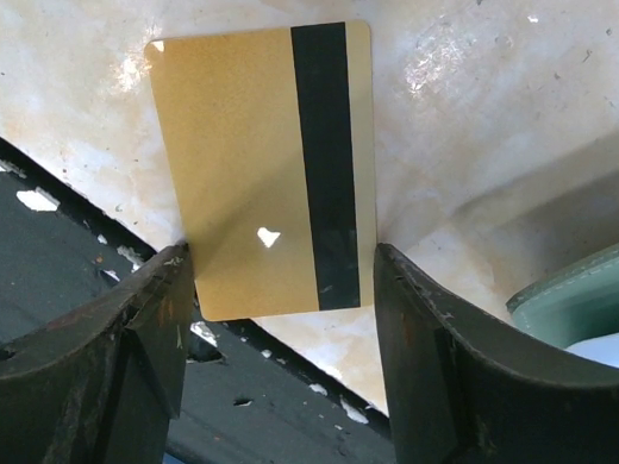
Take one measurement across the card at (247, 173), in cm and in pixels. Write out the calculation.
True span ~ 5.4 cm
Opposite edges: (173, 181), (373, 162)
Span in the image = sqrt((373 - 173)**2 + (181 - 162)**2) = 201 px
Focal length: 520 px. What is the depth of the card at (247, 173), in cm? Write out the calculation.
Distance from the camera = focal length * true span / span in the image = 520 * 5.4 / 201 = 14.0 cm
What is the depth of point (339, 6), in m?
0.118
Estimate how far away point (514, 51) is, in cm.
12.3
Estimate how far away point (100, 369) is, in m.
0.073
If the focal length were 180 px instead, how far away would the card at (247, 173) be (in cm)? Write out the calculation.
Distance from the camera = focal length * true span / span in the image = 180 * 5.4 / 201 = 4.8 cm
